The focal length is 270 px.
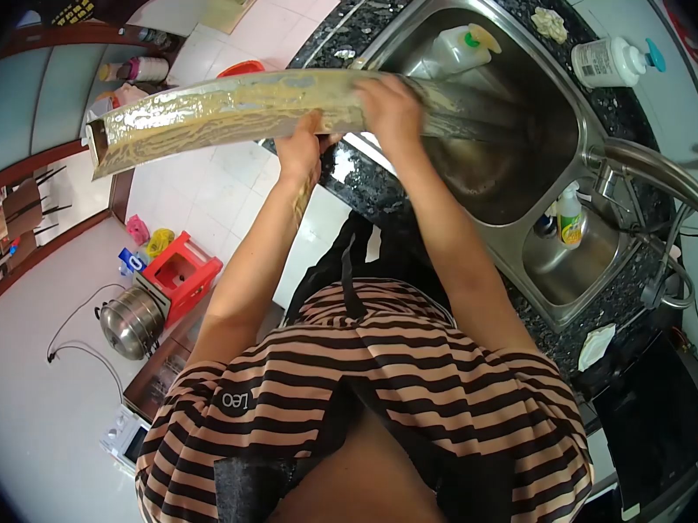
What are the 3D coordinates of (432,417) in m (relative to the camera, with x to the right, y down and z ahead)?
(0.058, 0.108, 0.157)

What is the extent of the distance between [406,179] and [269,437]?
0.351 meters

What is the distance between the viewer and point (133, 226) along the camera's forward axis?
5.094 ft

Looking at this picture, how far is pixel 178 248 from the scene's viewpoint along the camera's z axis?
139.3 cm

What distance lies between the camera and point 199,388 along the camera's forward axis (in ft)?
0.653

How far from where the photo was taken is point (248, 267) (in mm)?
325

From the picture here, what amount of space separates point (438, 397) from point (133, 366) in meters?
1.493

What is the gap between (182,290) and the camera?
4.135 ft

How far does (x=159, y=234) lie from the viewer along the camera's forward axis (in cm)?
146.9

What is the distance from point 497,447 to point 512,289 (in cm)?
45.0

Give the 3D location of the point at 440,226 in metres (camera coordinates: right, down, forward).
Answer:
(0.126, -0.049, 0.351)

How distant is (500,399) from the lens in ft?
0.512

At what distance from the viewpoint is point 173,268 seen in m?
1.617

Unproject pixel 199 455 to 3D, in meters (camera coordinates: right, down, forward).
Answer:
(-0.110, 0.142, 0.135)

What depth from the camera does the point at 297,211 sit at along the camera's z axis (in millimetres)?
357
